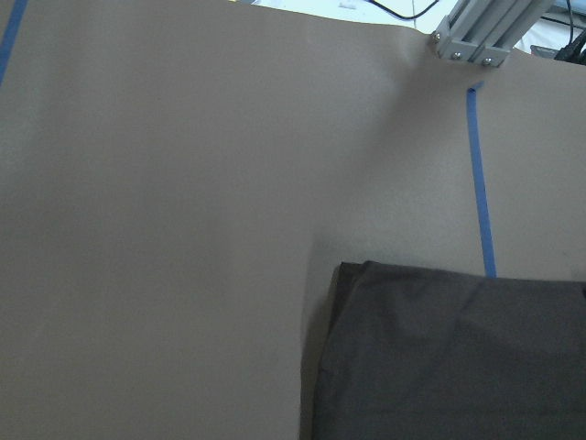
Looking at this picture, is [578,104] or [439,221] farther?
[578,104]

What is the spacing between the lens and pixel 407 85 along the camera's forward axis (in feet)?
1.294

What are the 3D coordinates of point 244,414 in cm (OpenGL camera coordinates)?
(-3.1, -12.4, -27.6)

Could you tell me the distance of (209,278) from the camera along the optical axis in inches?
11.85

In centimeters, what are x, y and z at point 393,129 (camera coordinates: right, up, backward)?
(8.8, 8.2, -37.4)

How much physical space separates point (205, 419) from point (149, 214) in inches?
5.71

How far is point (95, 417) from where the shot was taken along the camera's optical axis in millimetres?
260

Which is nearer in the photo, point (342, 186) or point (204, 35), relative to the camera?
point (342, 186)

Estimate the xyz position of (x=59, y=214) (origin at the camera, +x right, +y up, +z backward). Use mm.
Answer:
(-164, 6, -297)

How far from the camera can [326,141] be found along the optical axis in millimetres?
358

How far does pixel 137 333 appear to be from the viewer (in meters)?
0.280

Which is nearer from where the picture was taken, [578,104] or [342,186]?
[342,186]

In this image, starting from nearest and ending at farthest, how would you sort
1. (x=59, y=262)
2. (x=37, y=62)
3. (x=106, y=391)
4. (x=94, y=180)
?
1. (x=106, y=391)
2. (x=59, y=262)
3. (x=94, y=180)
4. (x=37, y=62)

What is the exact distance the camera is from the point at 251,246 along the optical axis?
0.315 m

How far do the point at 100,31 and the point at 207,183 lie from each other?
163 millimetres

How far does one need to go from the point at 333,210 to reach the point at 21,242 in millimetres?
222

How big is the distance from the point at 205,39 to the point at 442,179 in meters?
0.238

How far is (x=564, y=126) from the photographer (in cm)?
41.4

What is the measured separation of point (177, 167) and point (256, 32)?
152 mm

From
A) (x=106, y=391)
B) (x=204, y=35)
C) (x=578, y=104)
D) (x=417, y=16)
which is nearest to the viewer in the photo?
(x=106, y=391)

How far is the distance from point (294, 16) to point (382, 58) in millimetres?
91

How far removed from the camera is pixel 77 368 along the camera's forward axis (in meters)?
0.267

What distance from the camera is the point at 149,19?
1.203ft
